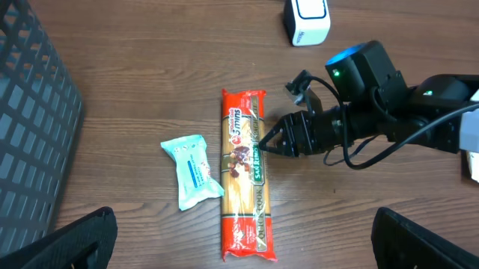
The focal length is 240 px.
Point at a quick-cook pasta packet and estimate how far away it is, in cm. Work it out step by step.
Position in the image: (247, 229)
Opposite edges: (221, 175), (266, 175)
Span in the image = 266 − 221 = 45 px
True span ≈ 7.9 cm
Depth = focal length × true span / span in the image = 240 × 7.9 / 45 = 42.1 cm
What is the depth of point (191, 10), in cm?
60.8
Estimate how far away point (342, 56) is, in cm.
30.9
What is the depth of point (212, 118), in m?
0.49
